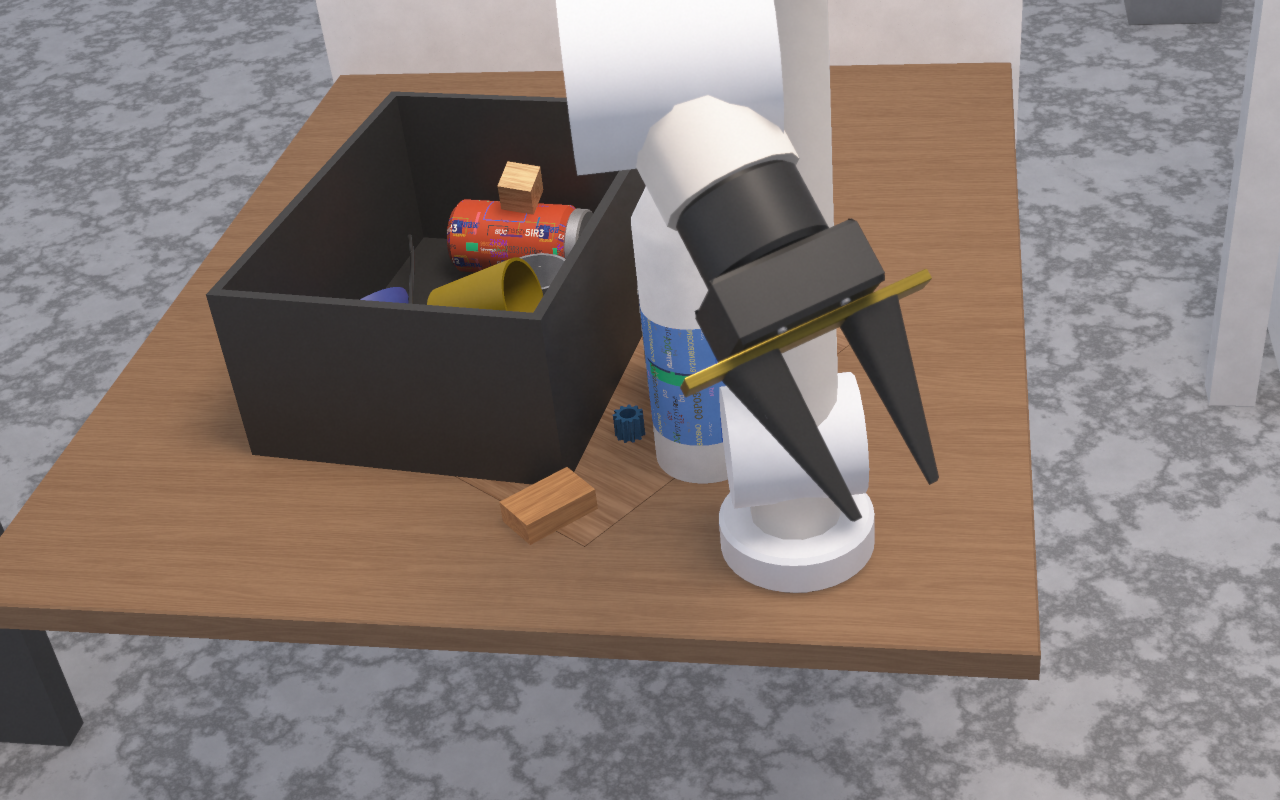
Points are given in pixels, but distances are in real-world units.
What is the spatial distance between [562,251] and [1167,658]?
124.7 centimetres

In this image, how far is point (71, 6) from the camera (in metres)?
5.047

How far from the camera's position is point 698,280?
1253mm

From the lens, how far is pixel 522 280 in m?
1.443

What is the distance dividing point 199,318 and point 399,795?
0.897m

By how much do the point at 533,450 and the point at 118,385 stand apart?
47.4cm

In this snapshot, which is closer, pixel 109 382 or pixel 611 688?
pixel 611 688

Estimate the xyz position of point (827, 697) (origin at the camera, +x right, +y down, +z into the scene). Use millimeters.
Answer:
(274, 434, 2363)

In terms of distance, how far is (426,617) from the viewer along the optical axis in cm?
126.4

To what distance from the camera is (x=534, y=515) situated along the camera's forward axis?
132.0 cm

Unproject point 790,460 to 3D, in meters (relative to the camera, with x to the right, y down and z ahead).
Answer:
(0.111, 0.044, 1.190)

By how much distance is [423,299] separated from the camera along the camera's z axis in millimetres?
1652

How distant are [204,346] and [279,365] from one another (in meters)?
0.269

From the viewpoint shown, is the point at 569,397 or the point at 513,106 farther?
the point at 513,106

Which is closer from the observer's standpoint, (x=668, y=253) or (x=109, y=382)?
(x=668, y=253)

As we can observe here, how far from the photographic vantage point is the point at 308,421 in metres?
1.418

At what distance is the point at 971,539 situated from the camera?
1.279 metres

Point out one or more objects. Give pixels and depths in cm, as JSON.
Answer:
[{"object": "cube", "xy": [520, 188], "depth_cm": 160.0}, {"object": "jar", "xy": [510, 232], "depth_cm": 162.3}]
